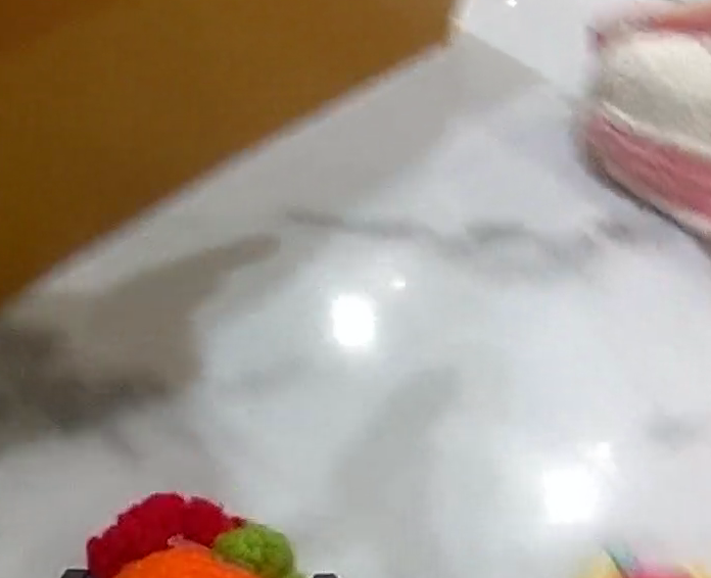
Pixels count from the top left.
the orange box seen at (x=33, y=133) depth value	179 mm
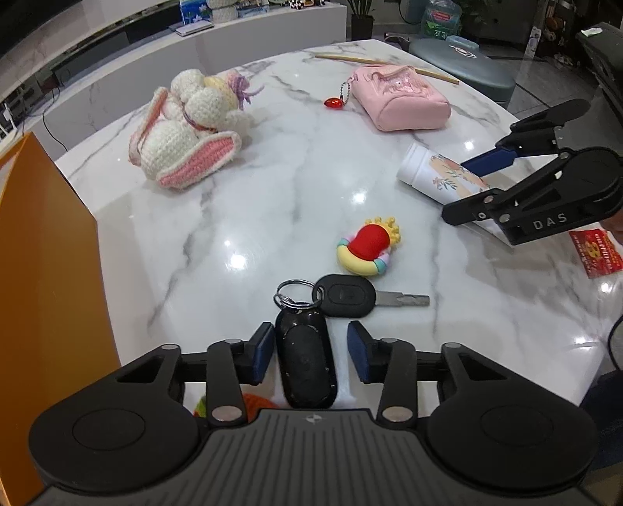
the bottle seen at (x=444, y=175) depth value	199 mm
